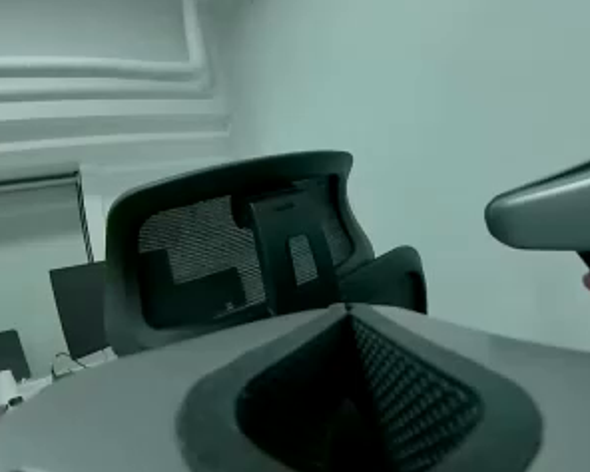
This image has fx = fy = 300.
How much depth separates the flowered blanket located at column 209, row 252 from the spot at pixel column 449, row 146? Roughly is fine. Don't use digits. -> flowered blanket not visible
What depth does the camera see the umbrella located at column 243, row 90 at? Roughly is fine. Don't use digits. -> not in the image
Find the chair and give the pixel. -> column 232, row 241
